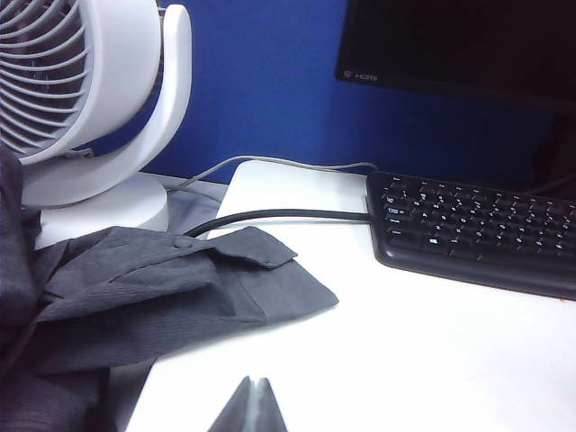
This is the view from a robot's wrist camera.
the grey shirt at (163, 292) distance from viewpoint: 22.3 cm.
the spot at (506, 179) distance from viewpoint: 57.1 cm.
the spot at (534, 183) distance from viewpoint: 52.2 cm.
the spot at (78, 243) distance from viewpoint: 25.2 cm.
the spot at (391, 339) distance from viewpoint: 27.3 cm.
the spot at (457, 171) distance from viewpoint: 57.0 cm.
